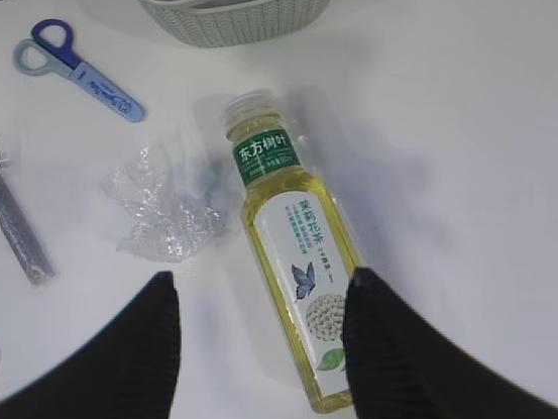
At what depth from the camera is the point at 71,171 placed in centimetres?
38.1

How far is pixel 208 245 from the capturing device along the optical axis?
0.37 m

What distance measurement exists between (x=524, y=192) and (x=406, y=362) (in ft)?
1.05

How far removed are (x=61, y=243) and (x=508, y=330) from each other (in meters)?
0.32

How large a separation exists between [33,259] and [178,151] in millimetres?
131

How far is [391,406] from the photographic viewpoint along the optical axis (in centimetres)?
9.0

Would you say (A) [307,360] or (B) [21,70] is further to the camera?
(B) [21,70]

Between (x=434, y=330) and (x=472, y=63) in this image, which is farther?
(x=472, y=63)

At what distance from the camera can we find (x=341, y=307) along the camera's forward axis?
293mm

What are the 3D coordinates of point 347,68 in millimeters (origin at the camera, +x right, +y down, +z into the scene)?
(53, -109, 380)

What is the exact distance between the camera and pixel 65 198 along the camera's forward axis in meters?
0.38

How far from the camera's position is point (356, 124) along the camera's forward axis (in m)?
0.37

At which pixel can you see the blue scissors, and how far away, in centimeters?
[81, 70], 38.5 centimeters

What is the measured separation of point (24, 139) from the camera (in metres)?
0.39

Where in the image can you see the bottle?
[292, 259]

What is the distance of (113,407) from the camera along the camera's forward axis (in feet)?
0.23

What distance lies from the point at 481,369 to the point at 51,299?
1.152 ft

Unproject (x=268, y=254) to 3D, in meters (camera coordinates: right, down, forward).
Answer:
(-0.006, 0.028, 0.305)

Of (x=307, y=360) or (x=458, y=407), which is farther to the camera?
(x=307, y=360)
